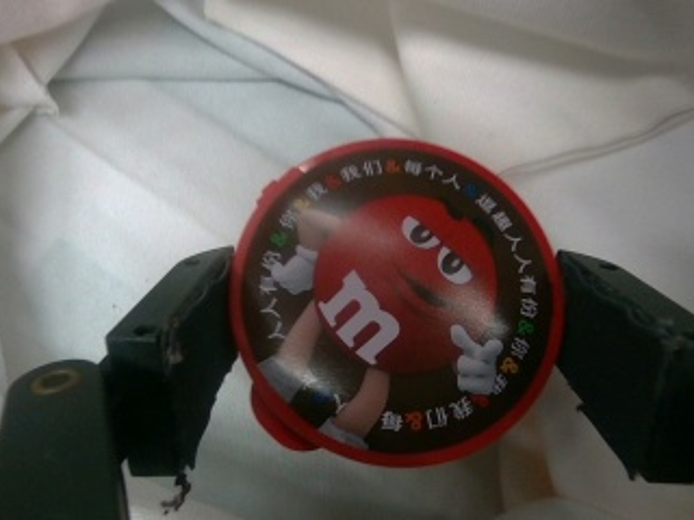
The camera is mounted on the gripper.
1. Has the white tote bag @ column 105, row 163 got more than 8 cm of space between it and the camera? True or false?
true
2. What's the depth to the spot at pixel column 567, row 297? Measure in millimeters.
90 mm
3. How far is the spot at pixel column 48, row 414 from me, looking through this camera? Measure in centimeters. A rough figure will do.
6 cm
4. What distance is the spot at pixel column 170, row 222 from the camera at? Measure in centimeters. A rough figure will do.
17 cm
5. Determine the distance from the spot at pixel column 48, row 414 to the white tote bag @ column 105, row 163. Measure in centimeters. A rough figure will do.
14 cm
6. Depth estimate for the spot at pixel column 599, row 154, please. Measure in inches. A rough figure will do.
5 in
